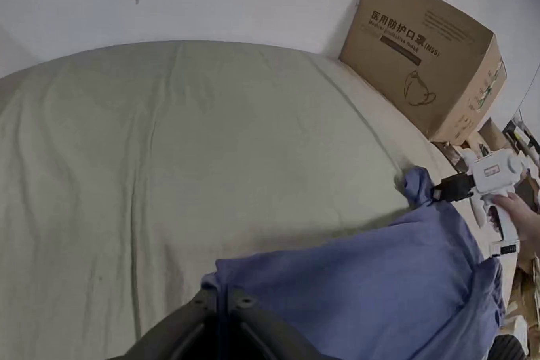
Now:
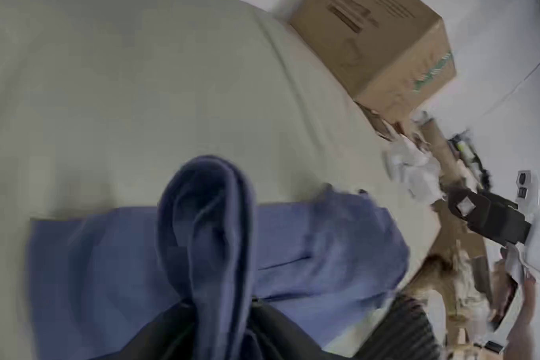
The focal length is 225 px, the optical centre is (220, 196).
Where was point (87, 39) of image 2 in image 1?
[194, 178]
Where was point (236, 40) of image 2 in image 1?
[326, 119]
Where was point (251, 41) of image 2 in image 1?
[336, 114]
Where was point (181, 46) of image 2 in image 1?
[292, 161]
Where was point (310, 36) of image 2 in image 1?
[370, 74]
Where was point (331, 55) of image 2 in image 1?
[398, 94]
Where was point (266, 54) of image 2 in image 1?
[355, 127]
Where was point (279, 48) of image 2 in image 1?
[357, 108]
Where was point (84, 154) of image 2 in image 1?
hidden
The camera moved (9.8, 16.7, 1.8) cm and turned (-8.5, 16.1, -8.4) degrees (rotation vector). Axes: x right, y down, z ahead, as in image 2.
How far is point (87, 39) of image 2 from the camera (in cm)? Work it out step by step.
Match in image 1: (194, 178)
Lens distortion: too large to triangulate
Depth ~ 25.3 cm
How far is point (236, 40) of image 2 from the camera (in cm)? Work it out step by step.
Match in image 1: (326, 119)
Lens distortion: too large to triangulate
Depth ~ 47.2 cm
